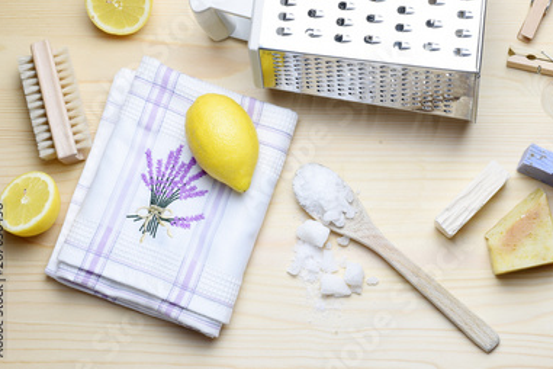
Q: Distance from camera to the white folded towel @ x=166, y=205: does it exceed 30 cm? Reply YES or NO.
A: YES
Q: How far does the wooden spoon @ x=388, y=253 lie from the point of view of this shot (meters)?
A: About 0.722 m.
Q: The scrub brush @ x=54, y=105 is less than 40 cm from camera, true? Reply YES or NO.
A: NO
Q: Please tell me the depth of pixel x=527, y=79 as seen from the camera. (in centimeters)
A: Roughly 74.6 cm.
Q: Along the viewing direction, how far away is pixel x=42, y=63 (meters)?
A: I'd say 0.743 m.
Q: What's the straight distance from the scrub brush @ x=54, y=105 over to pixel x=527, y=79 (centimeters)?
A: I'd say 33.8 cm.
